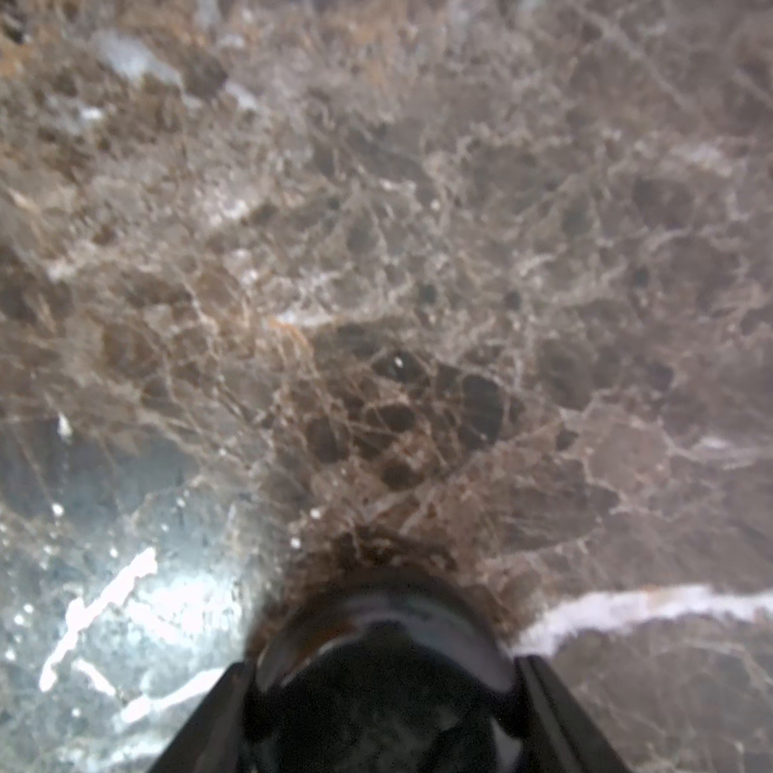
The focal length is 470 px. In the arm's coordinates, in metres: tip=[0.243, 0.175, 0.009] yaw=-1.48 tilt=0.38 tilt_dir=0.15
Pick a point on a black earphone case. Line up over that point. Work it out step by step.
Black earphone case: at (385, 695)
Going straight down, the gripper lands at: (381, 688)
Error right in the picture ≈ 0.001 m
Error up in the picture ≈ 0.009 m
Picture right, in the arm's axes = (cos(yaw), sin(yaw)) = (cos(-1.48), sin(-1.48)) = (0.091, -0.996)
Picture up, in the arm's axes = (-sin(yaw), cos(yaw)) = (0.996, 0.091)
Move = error right * picture right + error up * picture up = 0.001 * (0.091, -0.996) + 0.009 * (0.996, 0.091) = (0.009, 0.000) m
Target = tip + move = (0.243, 0.175) + (0.009, 0.000) = (0.252, 0.175) m
Distance to move = sqrt(0.009^2 + 0.000^2) = 0.009 m
Already lined up (within 0.02 m)? 0.009 < 0.02, so yes
